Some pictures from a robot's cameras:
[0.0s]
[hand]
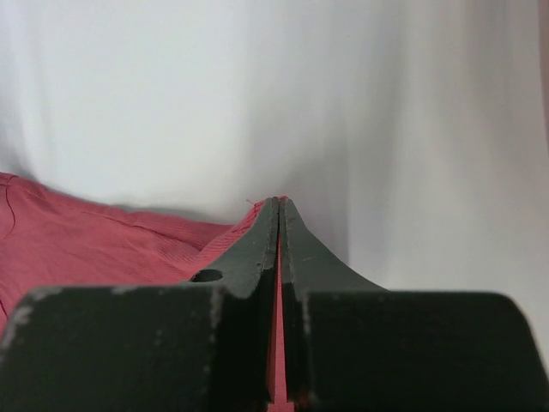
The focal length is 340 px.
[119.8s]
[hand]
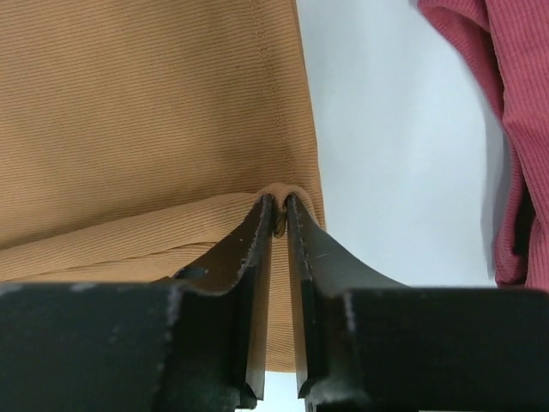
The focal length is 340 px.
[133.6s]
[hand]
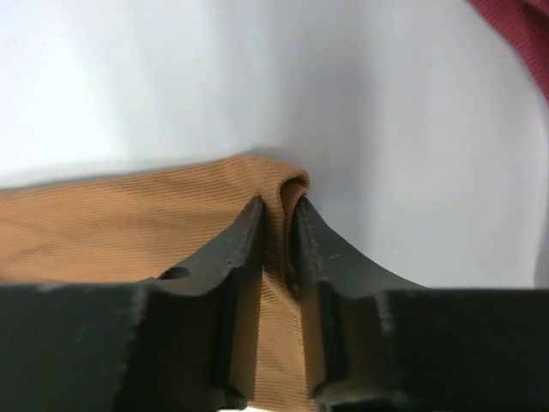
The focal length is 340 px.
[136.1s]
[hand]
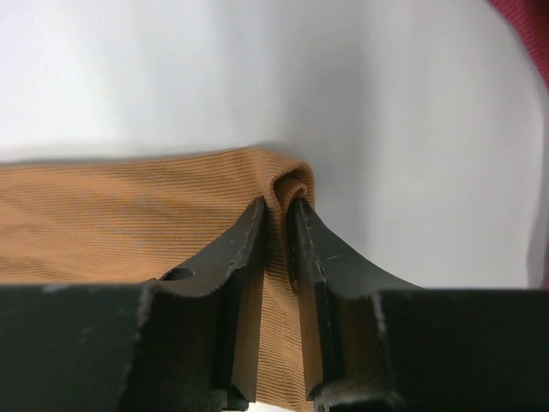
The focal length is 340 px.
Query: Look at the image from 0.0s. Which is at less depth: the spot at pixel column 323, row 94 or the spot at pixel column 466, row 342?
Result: The spot at pixel column 466, row 342.
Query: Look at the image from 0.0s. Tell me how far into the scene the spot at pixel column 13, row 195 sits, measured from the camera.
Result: Around 290 millimetres.
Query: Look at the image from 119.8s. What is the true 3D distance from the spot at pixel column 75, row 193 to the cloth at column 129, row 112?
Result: Around 58 millimetres.
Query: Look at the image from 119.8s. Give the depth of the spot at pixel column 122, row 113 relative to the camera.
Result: Around 161 millimetres.
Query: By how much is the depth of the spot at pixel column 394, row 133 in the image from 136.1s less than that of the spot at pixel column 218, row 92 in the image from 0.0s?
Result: 113 millimetres.
